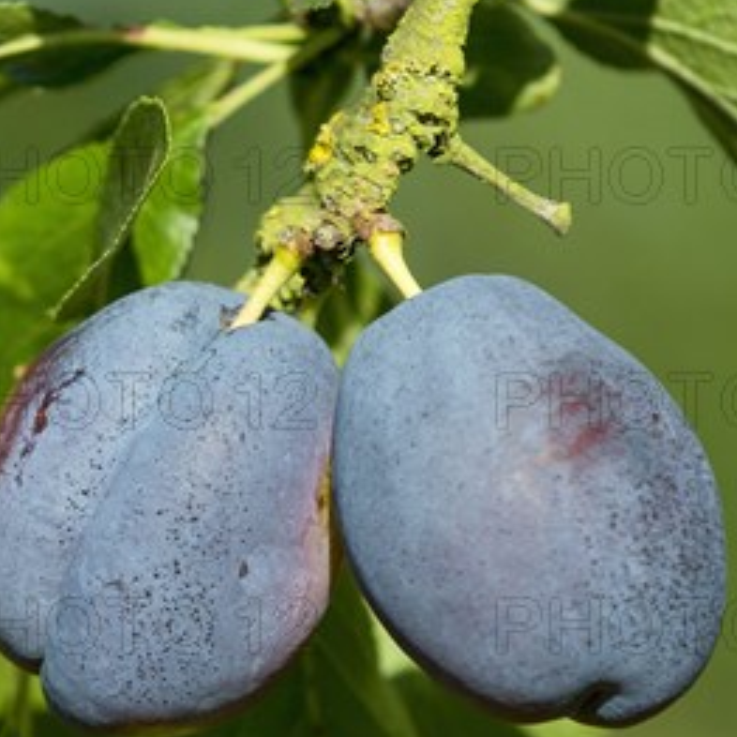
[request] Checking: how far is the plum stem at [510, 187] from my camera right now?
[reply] 28.7 centimeters from the camera.
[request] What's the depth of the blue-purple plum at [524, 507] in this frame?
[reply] It's about 26.4 centimeters away.
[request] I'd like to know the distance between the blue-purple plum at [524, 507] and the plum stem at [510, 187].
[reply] Best guess: 3.8 centimeters.
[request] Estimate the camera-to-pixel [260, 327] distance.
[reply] 28.1 centimeters or so.
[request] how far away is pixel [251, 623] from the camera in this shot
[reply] Close to 27.4 centimeters.
